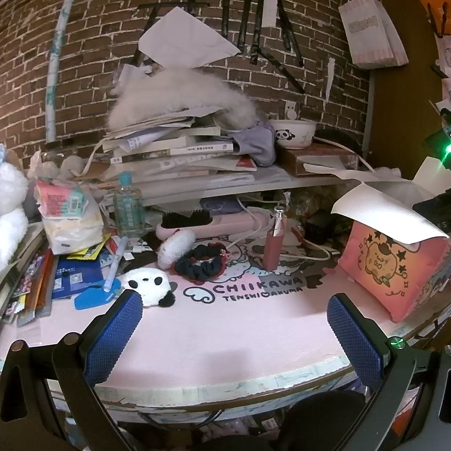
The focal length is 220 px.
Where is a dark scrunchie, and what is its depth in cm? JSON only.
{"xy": [187, 267], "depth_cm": 27.9}
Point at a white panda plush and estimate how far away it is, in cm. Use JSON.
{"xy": [151, 282], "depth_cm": 23.6}
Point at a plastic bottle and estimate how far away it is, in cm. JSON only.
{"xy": [128, 210], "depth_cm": 35.2}
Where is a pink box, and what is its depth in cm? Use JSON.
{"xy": [402, 276], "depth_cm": 21.2}
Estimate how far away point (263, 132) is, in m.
0.441
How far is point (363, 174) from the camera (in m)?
0.283
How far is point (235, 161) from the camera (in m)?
0.428
